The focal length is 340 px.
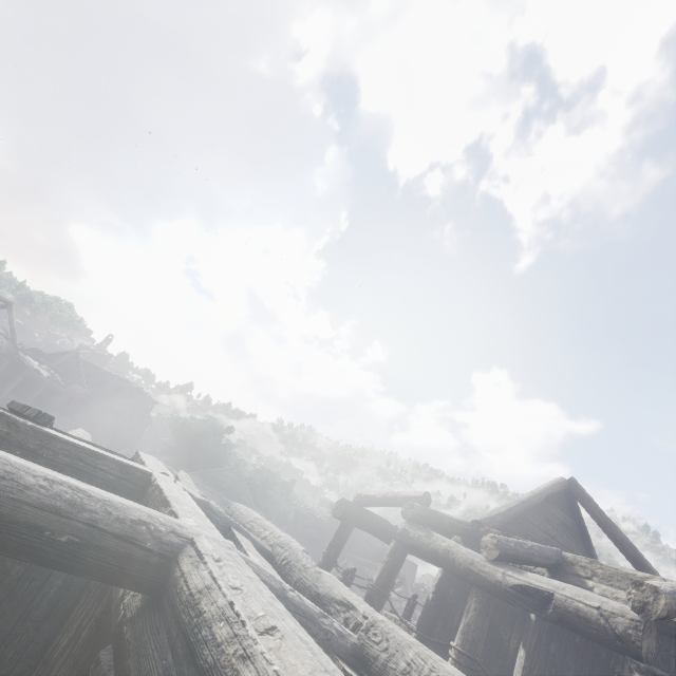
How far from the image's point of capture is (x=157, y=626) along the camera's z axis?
2.02 m

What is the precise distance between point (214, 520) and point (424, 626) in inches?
276

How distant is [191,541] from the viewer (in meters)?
2.35

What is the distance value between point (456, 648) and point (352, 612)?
3600mm

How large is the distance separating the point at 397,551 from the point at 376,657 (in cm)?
524

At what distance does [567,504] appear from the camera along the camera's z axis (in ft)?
40.7

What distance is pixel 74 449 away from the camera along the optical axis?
3951 millimetres

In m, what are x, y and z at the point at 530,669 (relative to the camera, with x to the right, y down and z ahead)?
(3.66, 6.30, 6.43)

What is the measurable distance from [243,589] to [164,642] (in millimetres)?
605

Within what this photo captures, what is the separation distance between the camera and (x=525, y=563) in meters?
6.65

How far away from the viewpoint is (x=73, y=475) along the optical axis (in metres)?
3.93

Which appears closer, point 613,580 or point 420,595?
point 613,580

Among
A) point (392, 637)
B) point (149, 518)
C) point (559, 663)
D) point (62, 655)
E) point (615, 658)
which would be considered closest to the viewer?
point (149, 518)

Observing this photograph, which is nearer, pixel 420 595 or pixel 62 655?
pixel 62 655

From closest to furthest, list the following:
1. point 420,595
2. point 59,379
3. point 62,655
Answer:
point 62,655 < point 59,379 < point 420,595

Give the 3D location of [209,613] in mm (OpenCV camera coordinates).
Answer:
(-630, 1351, 1659)

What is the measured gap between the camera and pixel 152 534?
2213 millimetres

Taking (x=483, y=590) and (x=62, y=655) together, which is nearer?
(x=62, y=655)

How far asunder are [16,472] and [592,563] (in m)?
9.34

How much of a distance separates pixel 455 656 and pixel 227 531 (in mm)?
4479

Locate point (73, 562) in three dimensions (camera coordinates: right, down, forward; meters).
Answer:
(-1.53, 1.30, 1.96)

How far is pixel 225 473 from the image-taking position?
4094 cm

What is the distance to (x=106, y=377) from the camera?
42875mm
